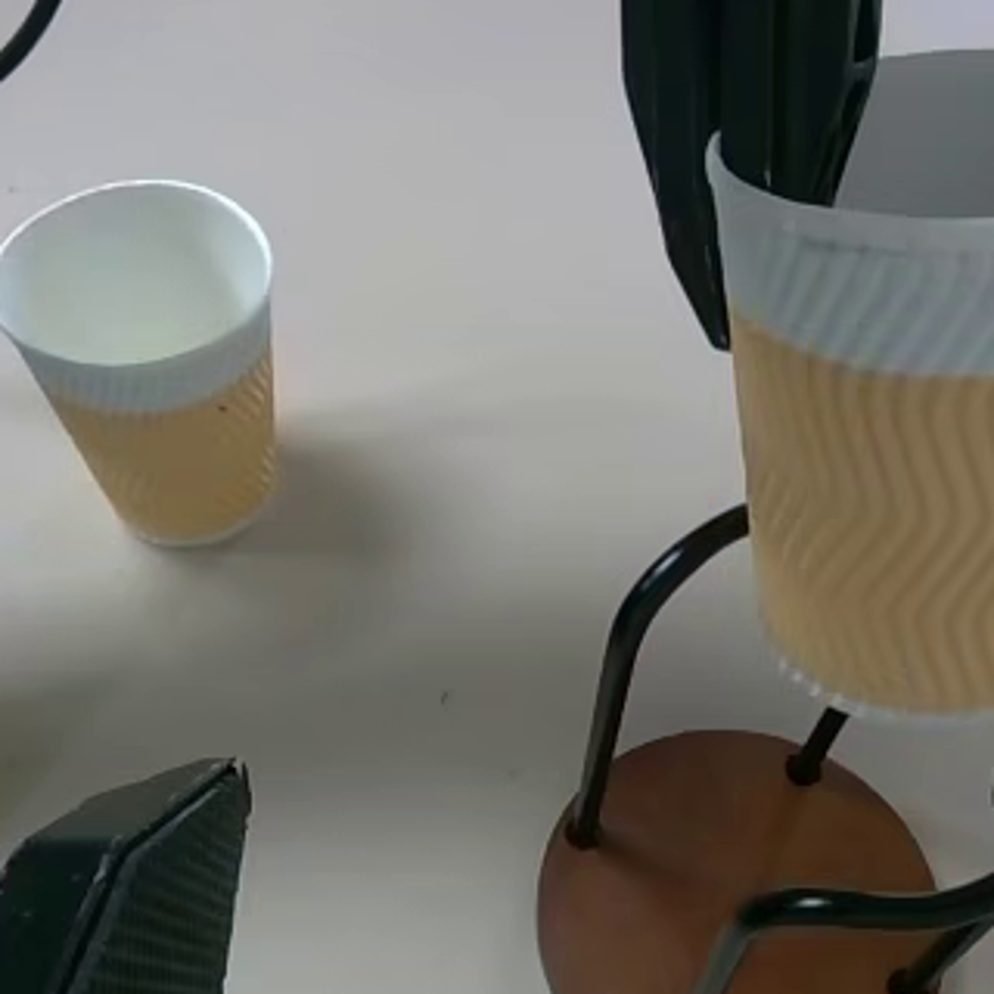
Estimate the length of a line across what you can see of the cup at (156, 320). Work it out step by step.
True span ≈ 10.0 cm
Endpoints: (77, 192), (267, 498)
Span in the image = sqrt((267 - 77)^2 + (498 - 192)^2) = 360 px
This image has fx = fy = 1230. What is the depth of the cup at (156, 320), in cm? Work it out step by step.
Depth = focal length * true span / span in the image = 1230 * 10.0 / 360 = 34.2 cm
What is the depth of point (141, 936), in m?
0.075
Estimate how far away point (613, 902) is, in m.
0.314
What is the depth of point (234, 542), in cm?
38.1
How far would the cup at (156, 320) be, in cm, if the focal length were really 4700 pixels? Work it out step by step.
Depth = focal length * true span / span in the image = 4700 * 10.0 / 360 = 130.6 cm
